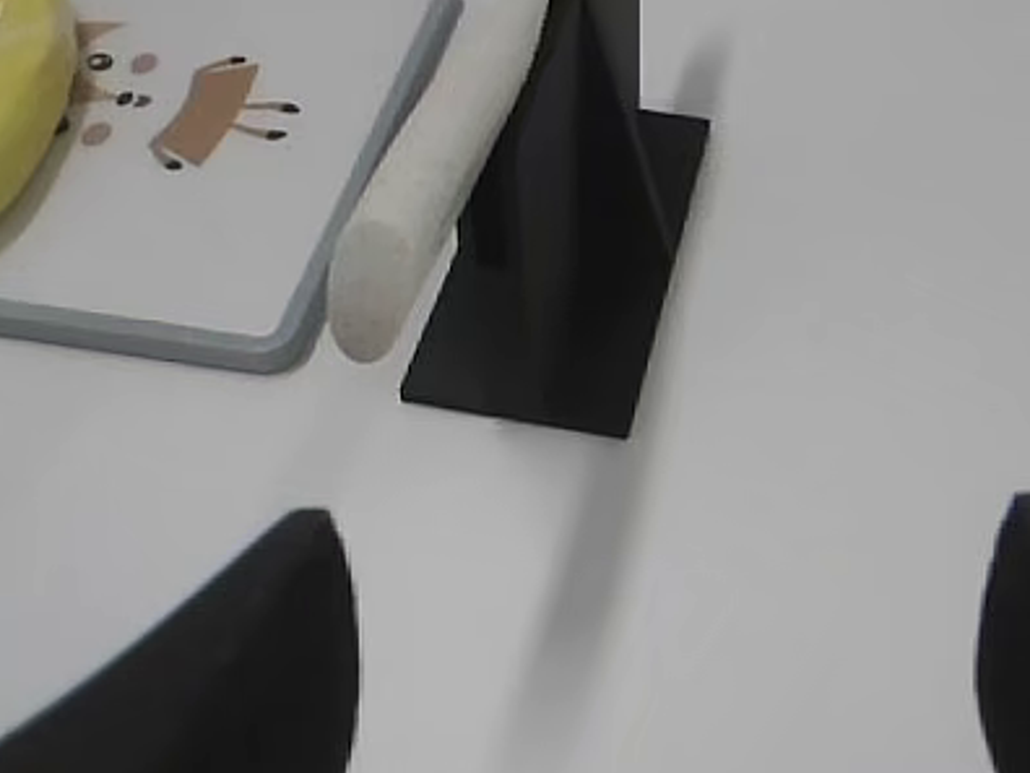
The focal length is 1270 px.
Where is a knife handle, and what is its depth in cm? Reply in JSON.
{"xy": [420, 186], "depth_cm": 28.4}
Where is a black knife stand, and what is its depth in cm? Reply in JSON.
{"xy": [570, 225], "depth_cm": 41.1}
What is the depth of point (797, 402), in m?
0.434
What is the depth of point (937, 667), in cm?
37.7
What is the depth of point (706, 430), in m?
0.426
